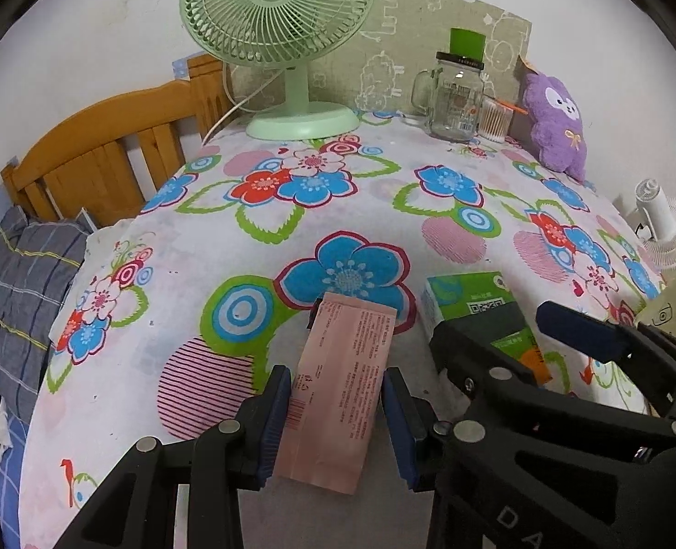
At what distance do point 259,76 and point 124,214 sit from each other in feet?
1.66

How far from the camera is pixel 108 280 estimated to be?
0.17 m

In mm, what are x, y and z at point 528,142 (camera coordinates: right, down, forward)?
(362, -262, 409)

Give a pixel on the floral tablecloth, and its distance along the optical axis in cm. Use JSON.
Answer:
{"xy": [368, 218], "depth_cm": 22.0}

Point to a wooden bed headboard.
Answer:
(101,149)

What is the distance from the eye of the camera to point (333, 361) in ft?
0.39

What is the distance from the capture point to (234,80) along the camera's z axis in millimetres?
420

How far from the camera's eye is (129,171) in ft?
1.71

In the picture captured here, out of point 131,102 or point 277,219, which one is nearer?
point 277,219

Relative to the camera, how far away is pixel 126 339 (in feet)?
0.46

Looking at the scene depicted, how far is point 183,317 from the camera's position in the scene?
6.00 inches

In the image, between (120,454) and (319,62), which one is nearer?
(120,454)

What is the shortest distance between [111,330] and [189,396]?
0.275 ft

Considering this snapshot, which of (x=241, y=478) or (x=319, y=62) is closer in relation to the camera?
(x=241, y=478)

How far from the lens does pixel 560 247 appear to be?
0.21 m

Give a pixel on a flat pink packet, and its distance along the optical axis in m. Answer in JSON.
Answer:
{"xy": [338, 393], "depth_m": 0.110}

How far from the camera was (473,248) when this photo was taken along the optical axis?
0.20 m

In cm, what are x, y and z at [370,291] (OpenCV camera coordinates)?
(1.9, 1.0, 16.9)

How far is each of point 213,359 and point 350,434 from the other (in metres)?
0.08

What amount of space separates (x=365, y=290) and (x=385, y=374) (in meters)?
0.06
